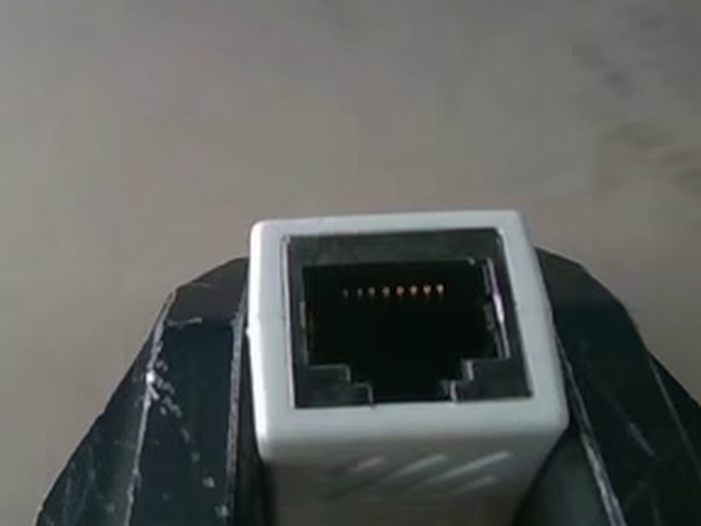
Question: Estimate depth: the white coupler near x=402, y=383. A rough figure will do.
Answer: ~0.08 metres

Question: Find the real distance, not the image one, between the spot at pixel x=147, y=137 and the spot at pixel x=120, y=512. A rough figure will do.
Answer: ~0.07 metres

